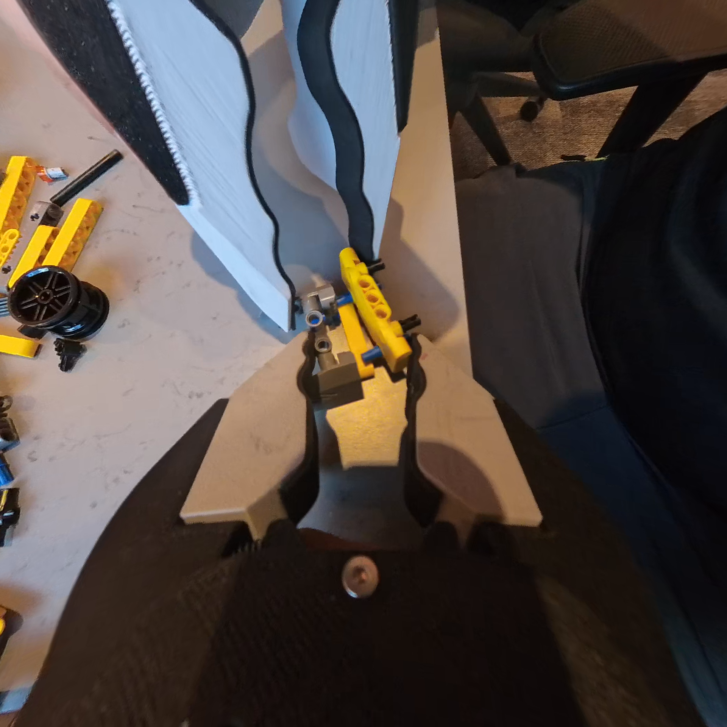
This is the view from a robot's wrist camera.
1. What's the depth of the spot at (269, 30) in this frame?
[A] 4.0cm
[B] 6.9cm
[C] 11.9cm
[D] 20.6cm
[D] 20.6cm
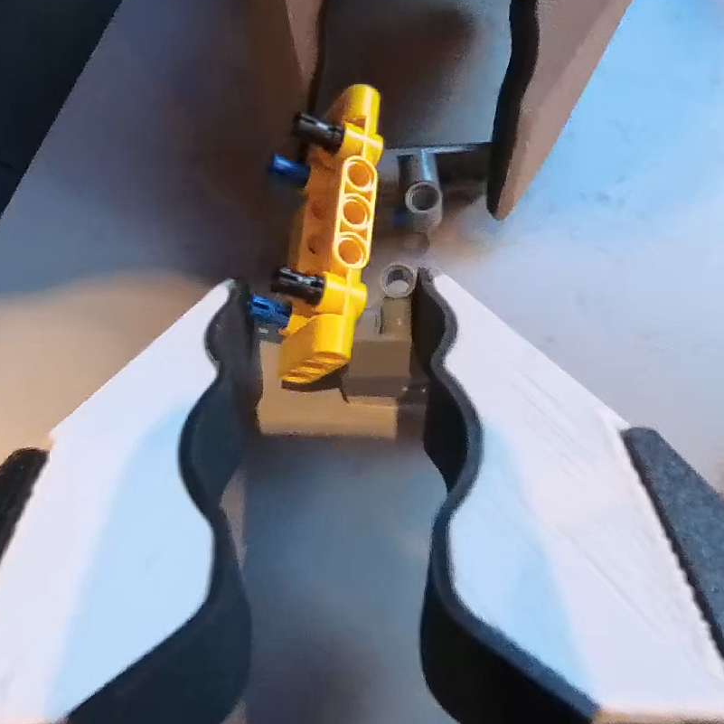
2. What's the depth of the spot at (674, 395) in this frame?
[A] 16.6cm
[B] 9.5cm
[A] 16.6cm
